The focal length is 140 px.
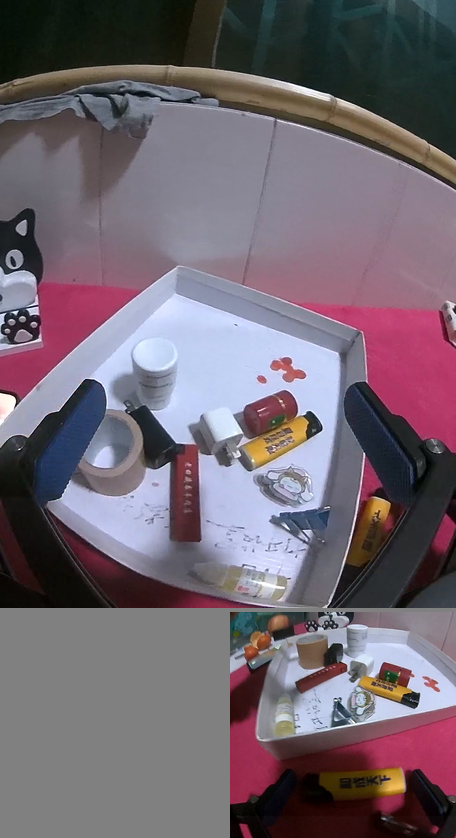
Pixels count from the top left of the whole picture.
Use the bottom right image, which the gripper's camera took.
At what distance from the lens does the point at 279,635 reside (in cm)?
32.4

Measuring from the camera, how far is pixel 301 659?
19.2cm

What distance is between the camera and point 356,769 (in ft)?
0.36

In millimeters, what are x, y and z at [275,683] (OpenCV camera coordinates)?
(-89, -55, 160)

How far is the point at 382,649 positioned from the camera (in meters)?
0.26

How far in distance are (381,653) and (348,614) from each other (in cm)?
21.4

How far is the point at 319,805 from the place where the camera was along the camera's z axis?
3.66 inches

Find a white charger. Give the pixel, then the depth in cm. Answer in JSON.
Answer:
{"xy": [362, 667], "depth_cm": 16.7}

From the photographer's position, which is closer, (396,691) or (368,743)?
(368,743)

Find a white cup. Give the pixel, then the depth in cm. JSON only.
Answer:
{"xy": [357, 640], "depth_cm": 19.2}

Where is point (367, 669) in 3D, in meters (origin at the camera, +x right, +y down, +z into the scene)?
(0.032, -0.074, 0.170)

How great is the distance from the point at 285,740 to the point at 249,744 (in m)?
0.08

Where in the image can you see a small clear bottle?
[284,717]

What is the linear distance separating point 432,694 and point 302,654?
0.20m

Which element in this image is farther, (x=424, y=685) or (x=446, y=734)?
(x=424, y=685)

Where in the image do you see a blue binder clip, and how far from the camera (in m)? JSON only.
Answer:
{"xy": [341, 716], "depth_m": 0.117}

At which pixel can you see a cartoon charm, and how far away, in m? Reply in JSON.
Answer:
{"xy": [361, 701], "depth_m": 0.137}

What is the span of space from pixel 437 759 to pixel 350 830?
10.3cm

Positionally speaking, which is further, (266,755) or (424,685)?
(424,685)

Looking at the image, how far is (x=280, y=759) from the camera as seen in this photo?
11.6cm

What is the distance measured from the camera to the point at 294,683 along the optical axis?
185 millimetres

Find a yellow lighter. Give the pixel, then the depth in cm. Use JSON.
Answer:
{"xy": [361, 785], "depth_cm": 9.1}

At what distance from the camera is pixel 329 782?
0.309 ft
